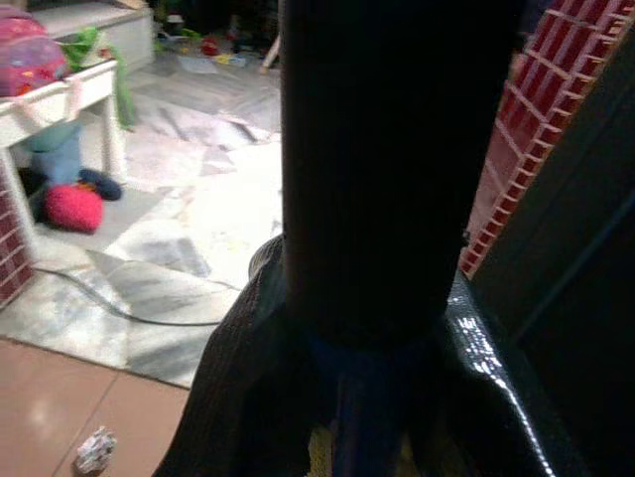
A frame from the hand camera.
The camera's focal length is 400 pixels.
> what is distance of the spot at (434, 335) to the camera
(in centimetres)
It's roughly 6.1 cm from the lens.
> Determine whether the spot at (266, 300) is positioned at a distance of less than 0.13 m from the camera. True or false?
True
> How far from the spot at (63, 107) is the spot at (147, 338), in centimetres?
approx 60.6 cm
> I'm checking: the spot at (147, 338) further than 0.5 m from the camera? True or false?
True
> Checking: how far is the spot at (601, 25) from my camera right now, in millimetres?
About 410 mm from the camera.
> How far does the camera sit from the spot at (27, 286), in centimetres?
Maybe 97.9 cm.
